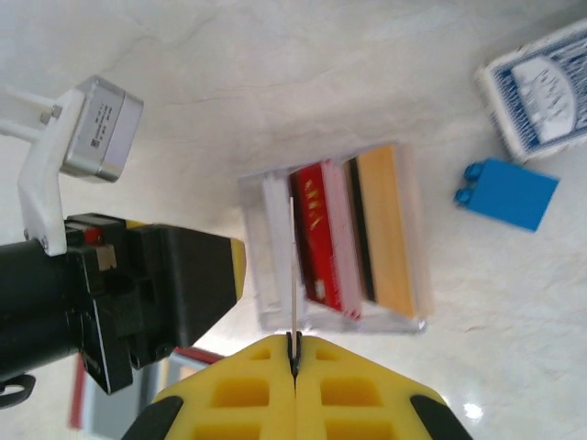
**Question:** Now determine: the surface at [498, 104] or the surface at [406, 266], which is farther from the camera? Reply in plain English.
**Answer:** It's the surface at [498, 104].

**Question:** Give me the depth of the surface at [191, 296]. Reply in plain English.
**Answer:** The depth is 6.7 inches.

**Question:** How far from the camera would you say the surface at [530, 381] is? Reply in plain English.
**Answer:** 9.1 inches from the camera.

